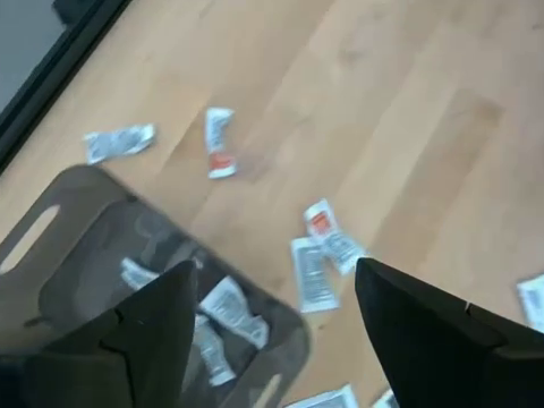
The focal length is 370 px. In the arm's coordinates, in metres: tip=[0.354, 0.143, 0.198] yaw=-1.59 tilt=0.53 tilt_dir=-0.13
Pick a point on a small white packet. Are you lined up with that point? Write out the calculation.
Small white packet: at (222, 305)
Where the gripper would land: (238, 273)
Gap right in the picture ≈ -0.014 m
Gap up in the picture ≈ -0.025 m
Picture right, in the arm's axes = (cos(yaw), sin(yaw)) = (cos(-1.59), sin(-1.59)) = (-0.019, -1.000)
Picture up, in the arm's axes = (-sin(yaw), cos(yaw)) = (1.000, -0.019)
Move = gap right * picture right + gap up * picture up = -0.014 * (-0.019, -1.000) + (-0.025) * (1.000, -0.019) = (-0.025, 0.014) m
Target = tip + move = (0.354, 0.143) + (-0.025, 0.014) = (0.329, 0.157) m
Length of the move = sqrt((-0.025)^2 + 0.014^2) = 0.029 m
Lined up (within 0.02 m)? 0.029 >= 0.02, so no
